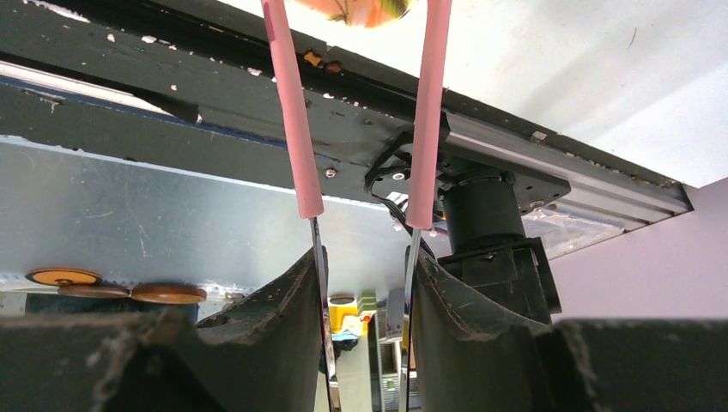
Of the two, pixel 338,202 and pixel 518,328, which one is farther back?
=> pixel 338,202
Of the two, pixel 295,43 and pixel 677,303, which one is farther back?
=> pixel 677,303
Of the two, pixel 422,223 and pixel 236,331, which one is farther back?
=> pixel 422,223
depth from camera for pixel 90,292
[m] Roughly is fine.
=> roughly 0.53 meters
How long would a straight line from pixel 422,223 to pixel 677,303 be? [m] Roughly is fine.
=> roughly 0.50 meters
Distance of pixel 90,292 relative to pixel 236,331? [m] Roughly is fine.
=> roughly 0.61 meters
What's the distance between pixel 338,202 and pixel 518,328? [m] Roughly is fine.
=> roughly 0.33 meters
